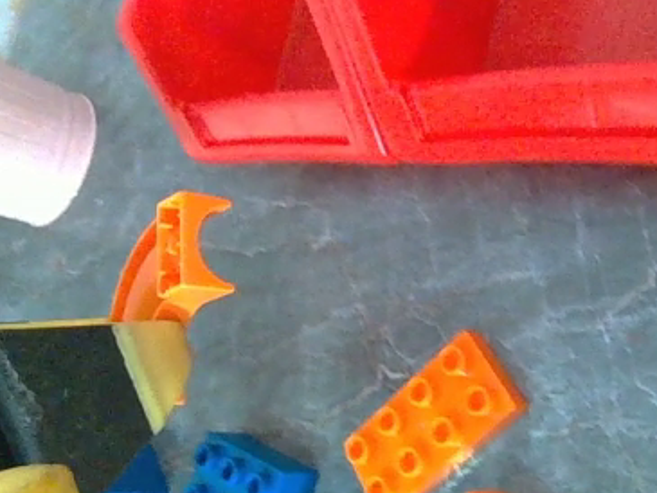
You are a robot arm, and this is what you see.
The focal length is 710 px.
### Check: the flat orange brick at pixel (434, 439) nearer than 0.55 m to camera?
yes

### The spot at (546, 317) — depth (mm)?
219 mm

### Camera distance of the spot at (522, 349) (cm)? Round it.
22 cm

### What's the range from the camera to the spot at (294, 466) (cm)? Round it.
27 cm

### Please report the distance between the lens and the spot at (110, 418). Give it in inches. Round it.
8 in

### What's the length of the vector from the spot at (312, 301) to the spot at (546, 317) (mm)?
107 mm

